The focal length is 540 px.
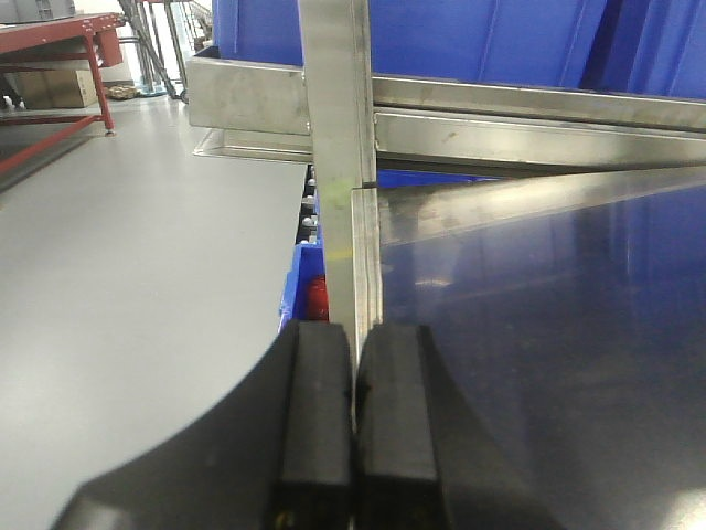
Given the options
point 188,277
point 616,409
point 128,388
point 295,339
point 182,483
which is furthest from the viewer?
point 188,277

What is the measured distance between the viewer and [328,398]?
3.54 inches

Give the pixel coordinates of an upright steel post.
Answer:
(337,133)

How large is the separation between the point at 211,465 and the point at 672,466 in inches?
9.80

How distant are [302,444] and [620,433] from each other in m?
0.237

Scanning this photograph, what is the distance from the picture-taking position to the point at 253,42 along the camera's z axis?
623 millimetres

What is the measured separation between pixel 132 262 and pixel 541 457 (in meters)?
1.921

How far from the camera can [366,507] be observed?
76 mm

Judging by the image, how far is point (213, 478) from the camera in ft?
0.218

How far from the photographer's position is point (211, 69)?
22.05 inches

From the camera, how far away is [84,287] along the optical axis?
71.98 inches

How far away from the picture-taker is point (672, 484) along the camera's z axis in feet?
0.769

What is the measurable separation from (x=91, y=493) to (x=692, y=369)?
321 mm

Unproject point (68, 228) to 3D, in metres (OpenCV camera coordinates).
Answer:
(-1.116, -0.059, 2.266)

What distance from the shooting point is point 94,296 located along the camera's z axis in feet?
5.820

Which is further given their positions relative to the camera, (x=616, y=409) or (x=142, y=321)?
(x=142, y=321)

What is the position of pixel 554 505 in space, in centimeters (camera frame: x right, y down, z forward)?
(8.8, 10.7, 22.4)

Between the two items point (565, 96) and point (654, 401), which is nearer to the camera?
point (654, 401)
